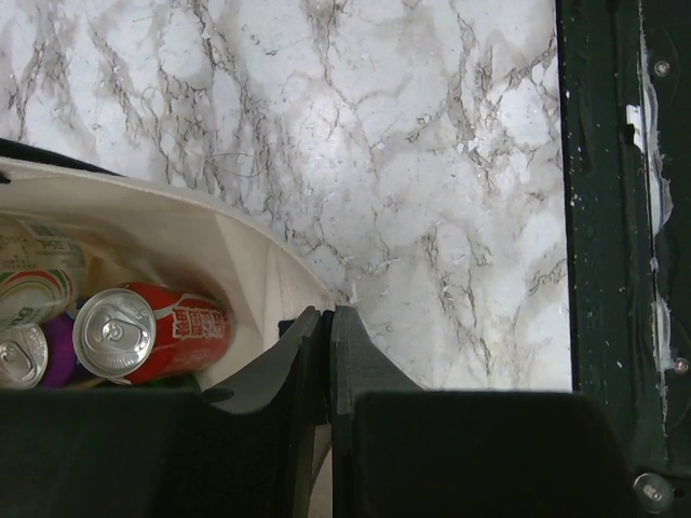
Q1. How far ahead, along the approach direction, is the purple can @ column 63, row 371 from the gripper fingers?
A1. 0.040 m.

Q2. How far laterally do the gripper fingers have to travel to be aligned with the purple can @ column 63, row 371?
A2. 0.176 m left.

